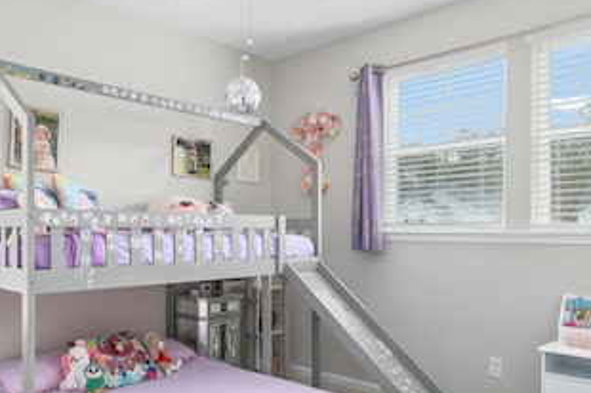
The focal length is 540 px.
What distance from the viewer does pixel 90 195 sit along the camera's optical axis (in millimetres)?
3030

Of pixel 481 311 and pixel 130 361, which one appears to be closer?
pixel 130 361

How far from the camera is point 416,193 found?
398 cm

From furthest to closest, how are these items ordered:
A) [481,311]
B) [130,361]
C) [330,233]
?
[330,233] > [481,311] > [130,361]

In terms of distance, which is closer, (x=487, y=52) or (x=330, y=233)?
(x=487, y=52)

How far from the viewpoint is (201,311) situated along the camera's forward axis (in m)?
3.76

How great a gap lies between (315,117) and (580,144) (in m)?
1.85

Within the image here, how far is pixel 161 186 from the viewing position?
12.9 ft

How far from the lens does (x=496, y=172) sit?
11.9 feet

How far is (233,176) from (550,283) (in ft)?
7.89

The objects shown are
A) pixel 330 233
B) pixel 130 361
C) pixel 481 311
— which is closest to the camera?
pixel 130 361

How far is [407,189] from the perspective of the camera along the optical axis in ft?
13.2

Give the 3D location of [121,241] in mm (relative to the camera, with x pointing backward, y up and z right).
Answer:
(-2493, -216, -833)

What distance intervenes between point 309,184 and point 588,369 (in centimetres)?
228

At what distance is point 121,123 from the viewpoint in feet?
12.1

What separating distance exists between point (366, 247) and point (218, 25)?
1940 mm

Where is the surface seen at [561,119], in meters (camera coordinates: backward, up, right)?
(-3.38, 0.43, 1.52)

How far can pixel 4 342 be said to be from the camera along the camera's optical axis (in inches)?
117

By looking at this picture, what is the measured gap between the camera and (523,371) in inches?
133

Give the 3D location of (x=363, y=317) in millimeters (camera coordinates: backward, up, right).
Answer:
(-3322, -750, 402)

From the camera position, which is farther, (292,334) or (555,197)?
(292,334)

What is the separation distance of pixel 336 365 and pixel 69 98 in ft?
9.13

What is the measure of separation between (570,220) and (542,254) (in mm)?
248
